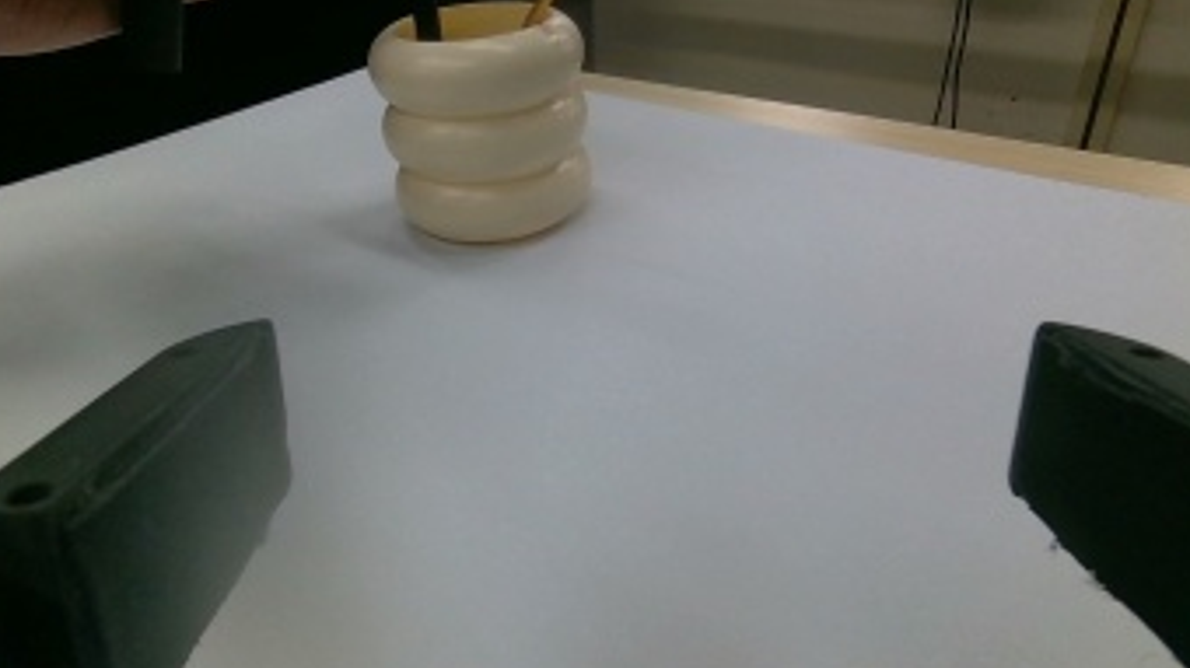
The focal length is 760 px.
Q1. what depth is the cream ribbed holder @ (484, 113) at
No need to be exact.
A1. 13 inches

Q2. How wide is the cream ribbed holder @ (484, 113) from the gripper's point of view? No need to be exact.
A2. 4 inches

